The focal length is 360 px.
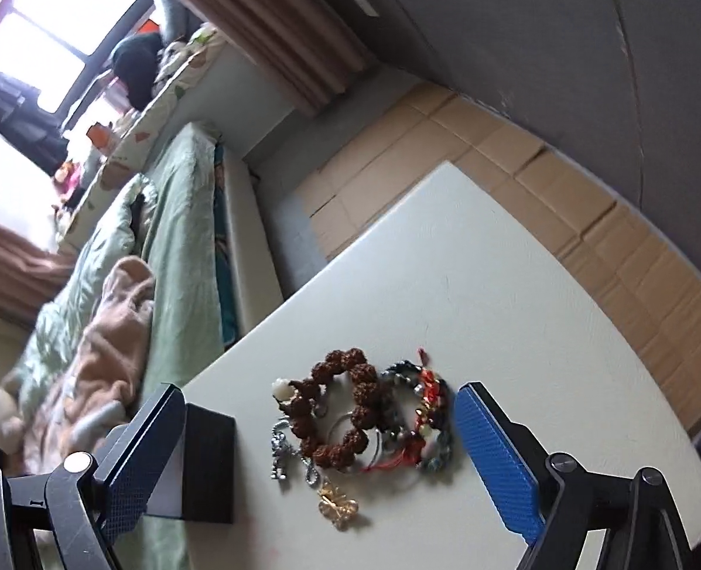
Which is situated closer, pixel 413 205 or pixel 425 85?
pixel 413 205

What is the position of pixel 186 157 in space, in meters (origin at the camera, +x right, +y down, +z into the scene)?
(-0.546, -0.437, 1.076)

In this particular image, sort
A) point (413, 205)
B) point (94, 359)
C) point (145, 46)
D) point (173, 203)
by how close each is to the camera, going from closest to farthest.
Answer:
1. point (413, 205)
2. point (94, 359)
3. point (173, 203)
4. point (145, 46)

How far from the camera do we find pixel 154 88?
56.17 inches

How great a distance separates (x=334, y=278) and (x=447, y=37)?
32.57 inches

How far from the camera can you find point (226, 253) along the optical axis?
0.905m

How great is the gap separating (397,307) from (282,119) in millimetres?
1625

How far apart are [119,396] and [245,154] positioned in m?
1.476

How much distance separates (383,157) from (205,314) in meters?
0.807

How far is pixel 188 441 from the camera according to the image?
283 mm

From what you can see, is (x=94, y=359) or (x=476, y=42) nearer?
(x=94, y=359)

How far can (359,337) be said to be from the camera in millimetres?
300

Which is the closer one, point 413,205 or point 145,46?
point 413,205

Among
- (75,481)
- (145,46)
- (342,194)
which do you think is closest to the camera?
(75,481)

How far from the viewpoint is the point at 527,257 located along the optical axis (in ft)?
0.765

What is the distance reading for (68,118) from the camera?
50.55 inches

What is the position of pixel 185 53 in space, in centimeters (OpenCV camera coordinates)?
(-75.0, -111.1, 132.1)

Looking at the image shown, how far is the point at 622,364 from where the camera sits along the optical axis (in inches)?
6.34

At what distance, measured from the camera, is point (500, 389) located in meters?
0.208

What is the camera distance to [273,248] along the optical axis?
1299mm

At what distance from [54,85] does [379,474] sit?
2.979m

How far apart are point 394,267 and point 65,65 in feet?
9.268

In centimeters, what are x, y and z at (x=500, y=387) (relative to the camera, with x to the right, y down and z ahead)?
(9.6, 6.4, 20.9)
